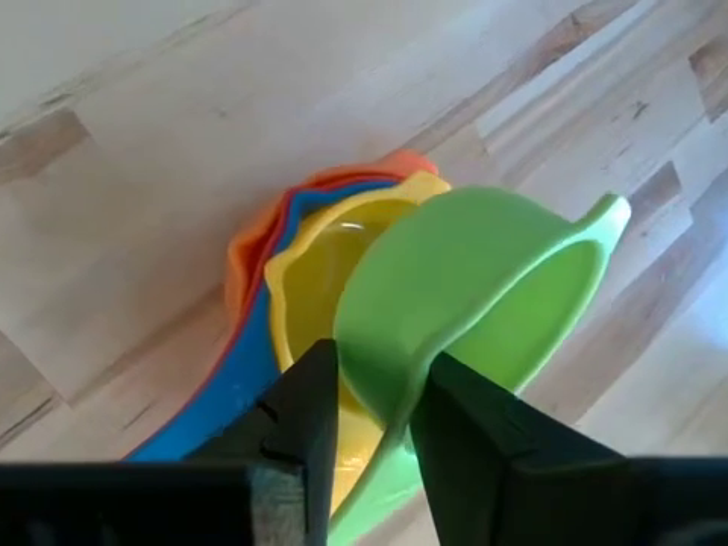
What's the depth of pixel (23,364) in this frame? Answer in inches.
Looks like 6.4in.
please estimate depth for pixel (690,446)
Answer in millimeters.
Around 335mm.
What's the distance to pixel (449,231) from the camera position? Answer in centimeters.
Close to 10.8cm.
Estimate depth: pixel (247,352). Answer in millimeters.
I'd estimate 133mm.
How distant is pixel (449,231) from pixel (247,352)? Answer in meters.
Best guess: 0.064m.
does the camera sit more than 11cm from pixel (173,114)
Yes.
